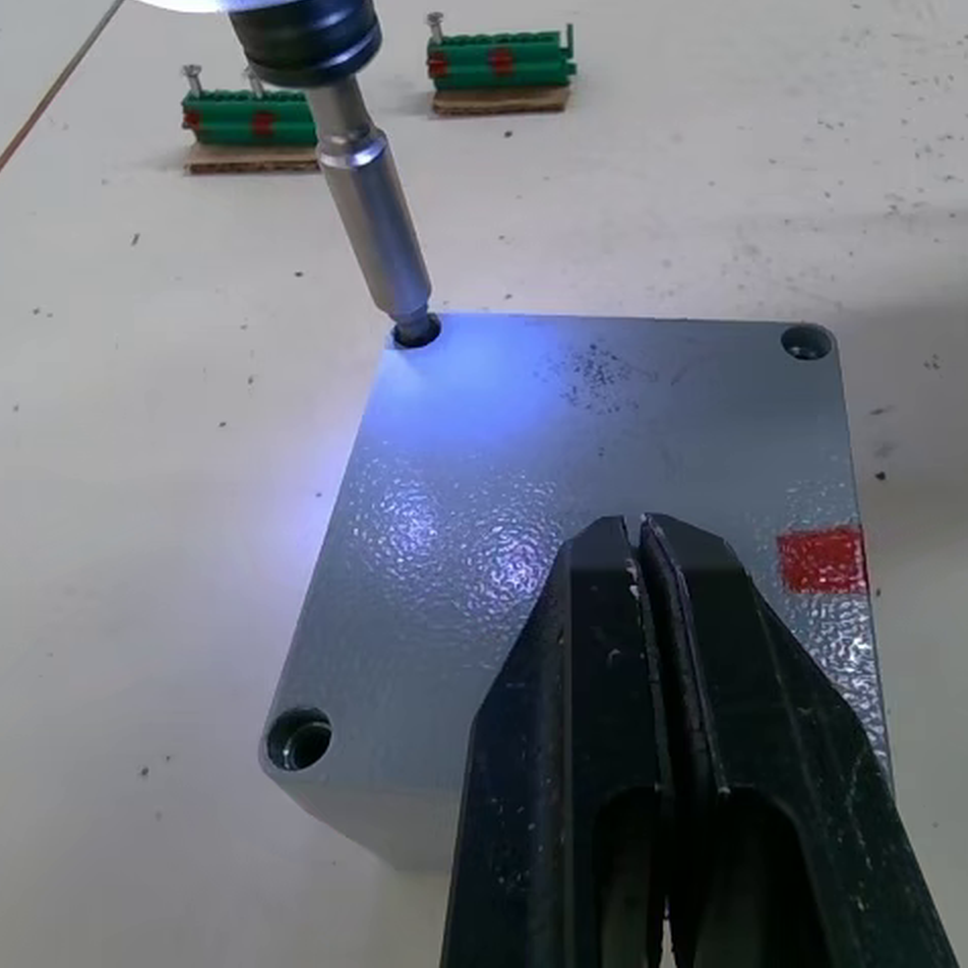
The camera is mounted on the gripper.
**I'd like to know the width of the small green terminal block at (505, 57).**
1.5 centimeters

**How long is the small green terminal block at (505, 57), measured along its longest visible side?**
4.6 centimeters

**I'd like the distance from the camera to the small green terminal block at (505, 57).**
25.0 centimeters

